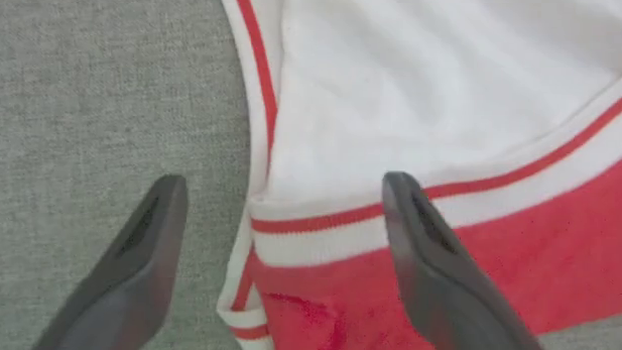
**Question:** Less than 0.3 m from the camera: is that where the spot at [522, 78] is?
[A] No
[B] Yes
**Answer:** [B]

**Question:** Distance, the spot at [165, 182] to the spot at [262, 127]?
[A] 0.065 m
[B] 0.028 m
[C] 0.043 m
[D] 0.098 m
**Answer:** [C]

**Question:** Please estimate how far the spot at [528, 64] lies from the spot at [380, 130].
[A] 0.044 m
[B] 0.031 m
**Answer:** [A]

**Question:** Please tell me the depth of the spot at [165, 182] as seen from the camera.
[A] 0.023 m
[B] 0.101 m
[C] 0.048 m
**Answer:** [B]

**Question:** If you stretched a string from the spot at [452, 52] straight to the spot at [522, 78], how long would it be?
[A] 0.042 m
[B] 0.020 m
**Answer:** [B]

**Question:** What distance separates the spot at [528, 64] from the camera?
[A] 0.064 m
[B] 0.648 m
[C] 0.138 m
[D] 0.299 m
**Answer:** [C]

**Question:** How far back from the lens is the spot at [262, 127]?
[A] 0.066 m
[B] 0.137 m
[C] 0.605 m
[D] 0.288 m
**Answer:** [B]

